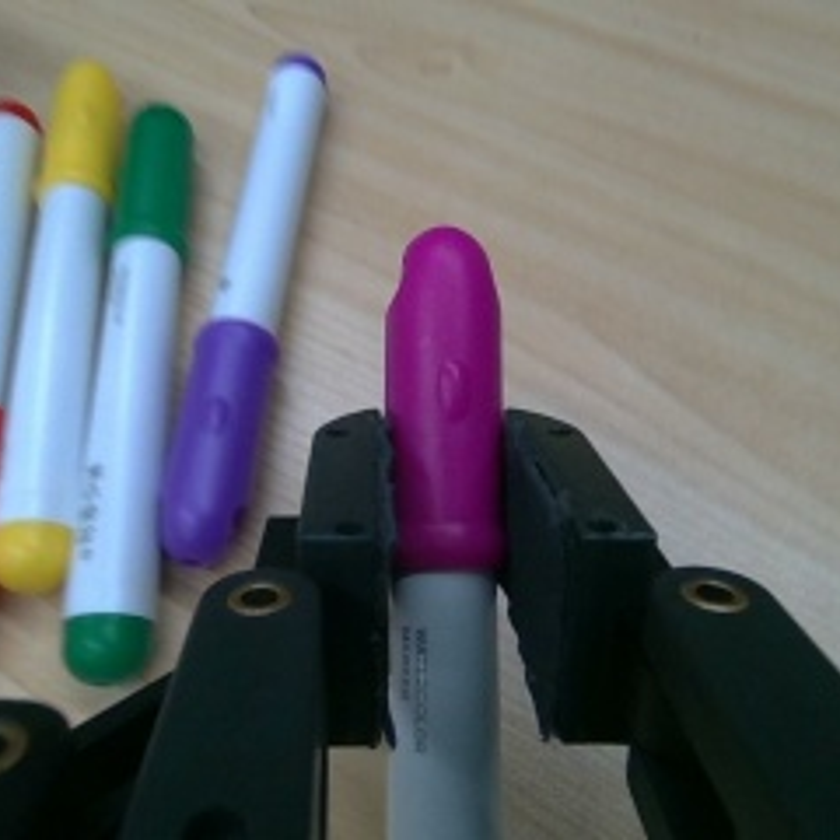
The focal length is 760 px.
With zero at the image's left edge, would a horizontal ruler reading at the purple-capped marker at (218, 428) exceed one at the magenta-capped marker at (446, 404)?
No.

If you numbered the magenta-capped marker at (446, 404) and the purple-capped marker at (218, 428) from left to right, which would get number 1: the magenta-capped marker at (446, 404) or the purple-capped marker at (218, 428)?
The purple-capped marker.

